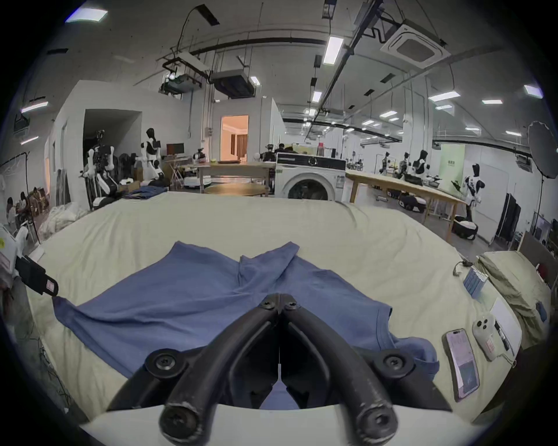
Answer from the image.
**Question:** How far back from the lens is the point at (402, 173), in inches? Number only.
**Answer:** 158.8

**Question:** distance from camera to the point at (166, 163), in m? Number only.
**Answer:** 3.664

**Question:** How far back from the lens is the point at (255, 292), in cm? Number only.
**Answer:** 28.6

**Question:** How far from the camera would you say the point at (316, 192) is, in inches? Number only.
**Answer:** 54.2

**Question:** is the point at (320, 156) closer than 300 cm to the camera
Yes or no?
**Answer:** Yes

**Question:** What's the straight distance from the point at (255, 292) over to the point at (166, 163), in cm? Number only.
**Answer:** 488.2

